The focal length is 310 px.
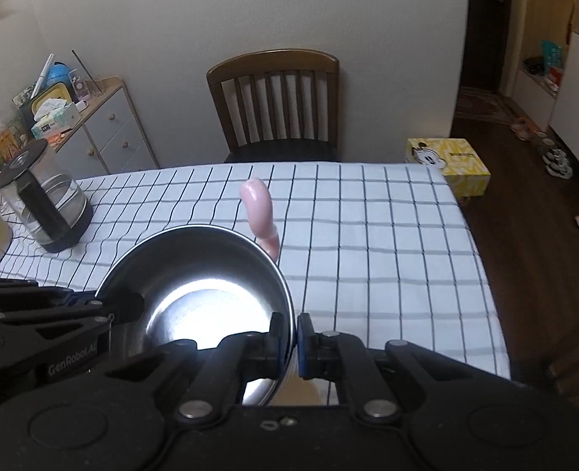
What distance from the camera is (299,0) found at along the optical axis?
0.791m

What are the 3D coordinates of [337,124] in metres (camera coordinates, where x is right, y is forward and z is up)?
(0.175, 1.091, 0.406)

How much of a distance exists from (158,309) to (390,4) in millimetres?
1058

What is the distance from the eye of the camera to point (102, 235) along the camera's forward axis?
48.2 centimetres

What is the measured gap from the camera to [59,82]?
815mm

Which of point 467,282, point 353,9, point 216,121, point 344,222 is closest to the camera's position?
point 467,282

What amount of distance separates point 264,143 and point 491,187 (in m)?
1.267

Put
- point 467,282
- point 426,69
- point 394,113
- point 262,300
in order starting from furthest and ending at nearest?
point 394,113 → point 426,69 → point 467,282 → point 262,300

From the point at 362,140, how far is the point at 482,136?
1260mm

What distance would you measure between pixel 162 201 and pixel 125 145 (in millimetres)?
787

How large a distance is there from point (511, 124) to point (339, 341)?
2.648 meters

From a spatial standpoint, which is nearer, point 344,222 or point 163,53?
point 344,222

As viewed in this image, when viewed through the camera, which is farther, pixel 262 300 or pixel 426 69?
pixel 426 69

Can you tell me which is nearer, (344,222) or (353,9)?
(344,222)

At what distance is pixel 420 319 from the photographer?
33.1cm

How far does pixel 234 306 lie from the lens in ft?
0.591

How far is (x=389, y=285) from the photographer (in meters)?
0.365

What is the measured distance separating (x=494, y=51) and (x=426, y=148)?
199.1 centimetres

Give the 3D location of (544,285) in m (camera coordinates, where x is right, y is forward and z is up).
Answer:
(1.162, 1.057, -0.216)

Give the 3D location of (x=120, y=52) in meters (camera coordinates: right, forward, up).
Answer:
(-0.645, 0.921, 0.709)

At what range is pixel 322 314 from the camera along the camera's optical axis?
35.3 centimetres

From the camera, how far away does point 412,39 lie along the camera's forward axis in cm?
84.3

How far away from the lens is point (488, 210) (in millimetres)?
1372
